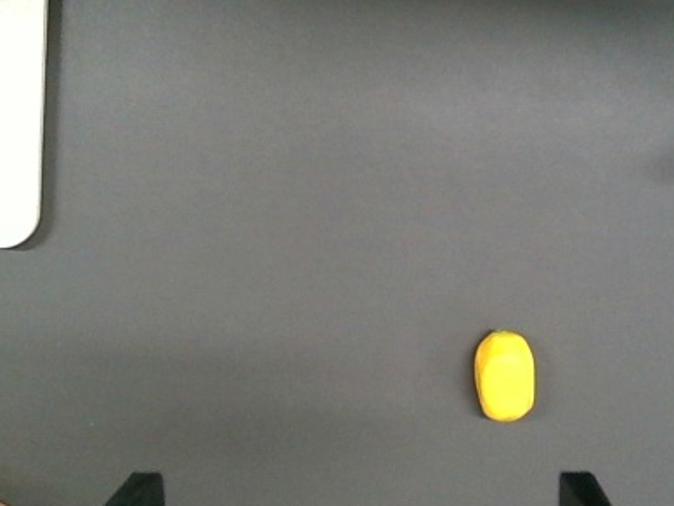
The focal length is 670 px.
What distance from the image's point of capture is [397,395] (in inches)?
24.00

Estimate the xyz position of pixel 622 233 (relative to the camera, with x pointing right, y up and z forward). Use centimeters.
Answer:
(25.5, 1.8, 57.6)

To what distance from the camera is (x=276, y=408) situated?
621mm

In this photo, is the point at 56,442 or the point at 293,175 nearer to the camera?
the point at 293,175

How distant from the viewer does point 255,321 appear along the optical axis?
2.011ft

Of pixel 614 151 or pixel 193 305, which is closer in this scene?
pixel 614 151

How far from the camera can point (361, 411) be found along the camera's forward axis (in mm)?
614

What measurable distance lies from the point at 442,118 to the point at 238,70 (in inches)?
7.18

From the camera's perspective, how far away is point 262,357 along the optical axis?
0.616 meters

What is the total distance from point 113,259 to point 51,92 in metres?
0.154

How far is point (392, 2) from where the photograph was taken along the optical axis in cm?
57.1

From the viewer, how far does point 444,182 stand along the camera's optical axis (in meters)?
0.584

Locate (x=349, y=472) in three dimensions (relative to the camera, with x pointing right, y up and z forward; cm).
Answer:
(1.2, -20.4, 62.2)

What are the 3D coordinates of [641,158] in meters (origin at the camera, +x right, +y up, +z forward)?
(0.269, 0.083, 0.567)

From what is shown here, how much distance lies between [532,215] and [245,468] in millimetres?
352

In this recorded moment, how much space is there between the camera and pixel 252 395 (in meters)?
0.621

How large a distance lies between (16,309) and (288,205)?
26.7 cm

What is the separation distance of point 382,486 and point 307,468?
7.1cm

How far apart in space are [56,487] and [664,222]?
2.007 ft

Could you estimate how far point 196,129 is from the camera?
1.963ft
